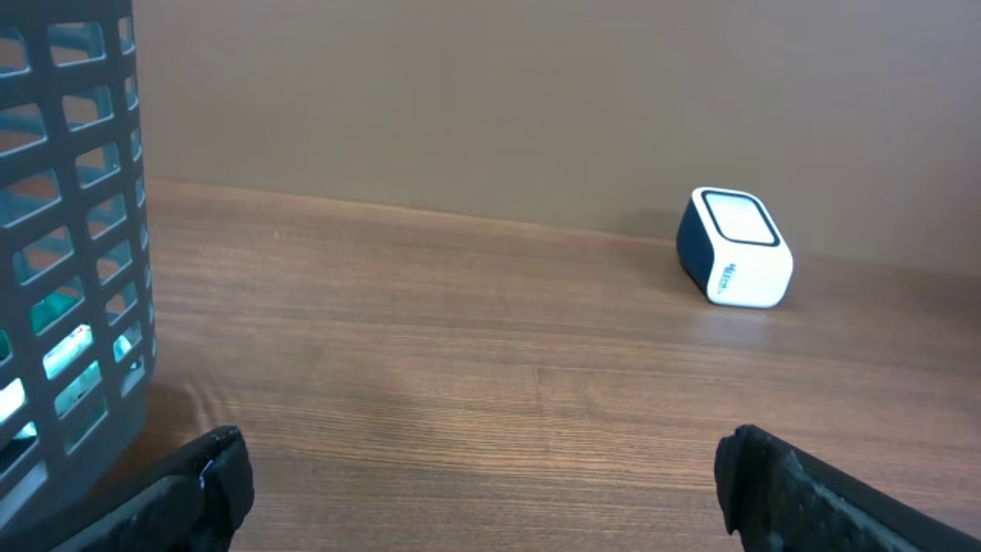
**Let's figure out how wide the scanner at (734, 247) is. (Unit: centimetres) Roughly is fine. Digits only.**
12

**Which has the lower depth value, the basket at (69, 261) or the scanner at (734, 247)?**
basket

**Give an estimate of the distance between the scanner at (734, 247) and the basket at (69, 261). (Unit: centimetres) Roughly is fine. Digits only.**
51

